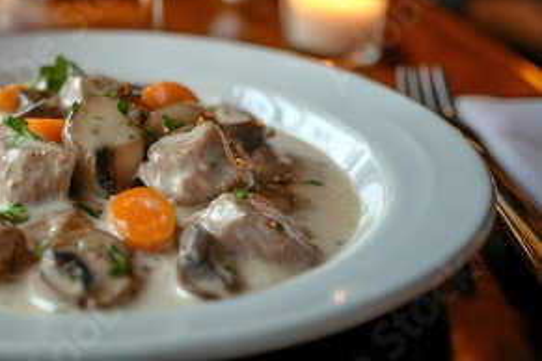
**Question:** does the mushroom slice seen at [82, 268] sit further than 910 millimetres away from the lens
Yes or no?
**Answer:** No

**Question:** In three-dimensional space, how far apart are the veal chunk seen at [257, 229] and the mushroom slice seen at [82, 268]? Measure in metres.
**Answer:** About 0.065 metres

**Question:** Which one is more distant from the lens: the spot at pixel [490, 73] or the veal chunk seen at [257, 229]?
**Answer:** The spot at pixel [490, 73]

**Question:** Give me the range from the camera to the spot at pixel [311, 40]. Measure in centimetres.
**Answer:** About 72.7 centimetres

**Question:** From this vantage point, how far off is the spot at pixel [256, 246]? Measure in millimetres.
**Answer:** About 475 millimetres

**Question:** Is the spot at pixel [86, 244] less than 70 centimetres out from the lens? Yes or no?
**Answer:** Yes

